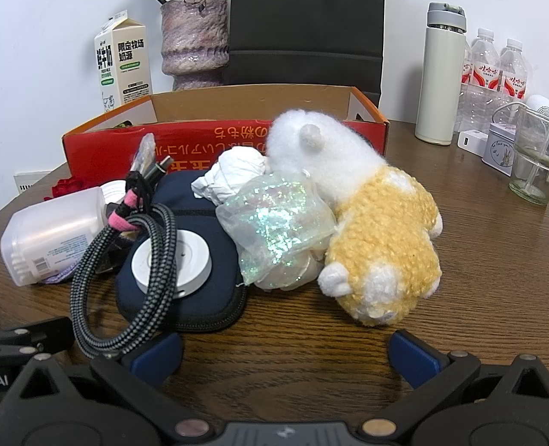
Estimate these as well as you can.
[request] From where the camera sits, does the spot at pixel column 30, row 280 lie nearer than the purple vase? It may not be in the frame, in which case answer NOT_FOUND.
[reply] yes
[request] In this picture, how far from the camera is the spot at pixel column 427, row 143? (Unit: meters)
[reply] 0.442 m
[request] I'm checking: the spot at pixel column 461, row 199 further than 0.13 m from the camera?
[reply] yes
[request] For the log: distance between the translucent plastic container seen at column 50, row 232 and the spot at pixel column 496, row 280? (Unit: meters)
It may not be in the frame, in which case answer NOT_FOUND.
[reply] 0.311 m
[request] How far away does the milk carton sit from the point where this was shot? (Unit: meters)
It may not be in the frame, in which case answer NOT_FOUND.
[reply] 0.443 m
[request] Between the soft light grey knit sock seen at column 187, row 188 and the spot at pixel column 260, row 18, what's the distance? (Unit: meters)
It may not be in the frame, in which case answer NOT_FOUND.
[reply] NOT_FOUND
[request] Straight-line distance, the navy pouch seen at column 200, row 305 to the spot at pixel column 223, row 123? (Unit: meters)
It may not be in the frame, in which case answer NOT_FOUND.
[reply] 0.169 m
